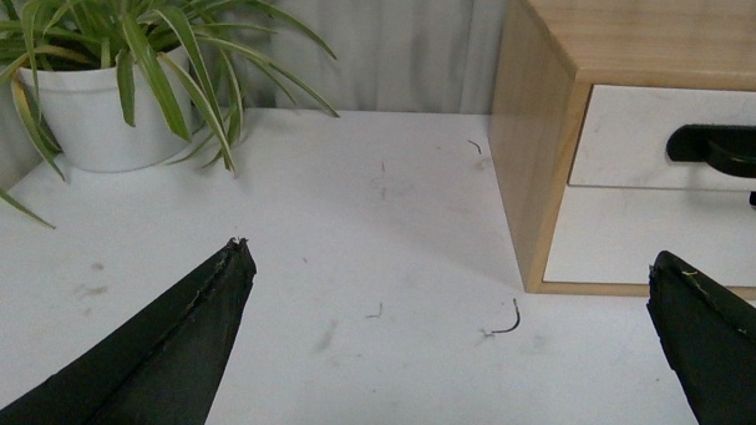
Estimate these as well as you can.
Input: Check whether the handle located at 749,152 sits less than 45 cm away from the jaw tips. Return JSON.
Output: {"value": true}
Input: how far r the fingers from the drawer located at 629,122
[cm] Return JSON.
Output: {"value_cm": 27.9}
